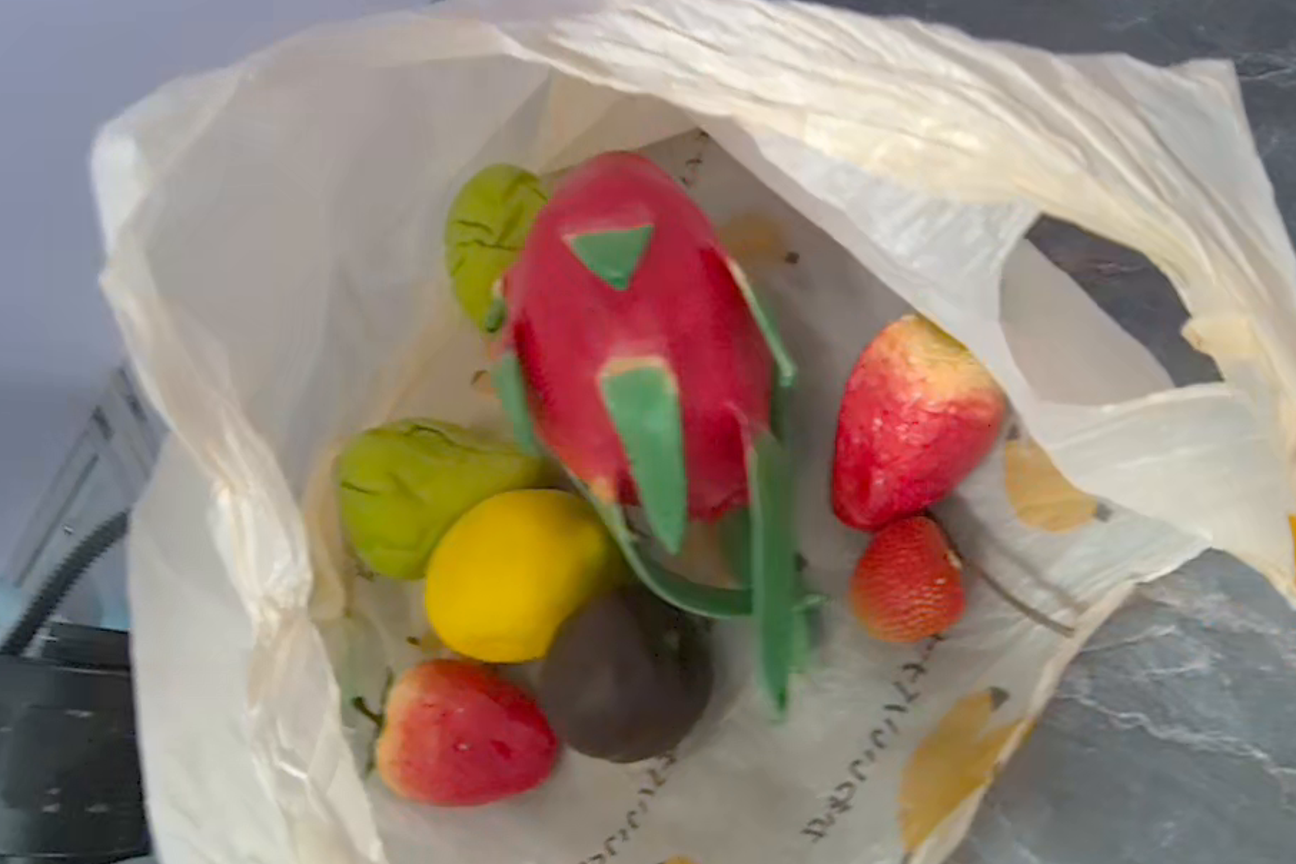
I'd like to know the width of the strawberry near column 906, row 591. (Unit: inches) I'd put it at 1.5 inches.
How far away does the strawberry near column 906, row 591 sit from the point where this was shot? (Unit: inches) The camera is 12.4 inches from the strawberry near column 906, row 591.
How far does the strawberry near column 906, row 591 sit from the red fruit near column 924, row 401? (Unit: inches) It's about 2.3 inches.
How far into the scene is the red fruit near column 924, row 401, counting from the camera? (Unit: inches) 12.2 inches or so.
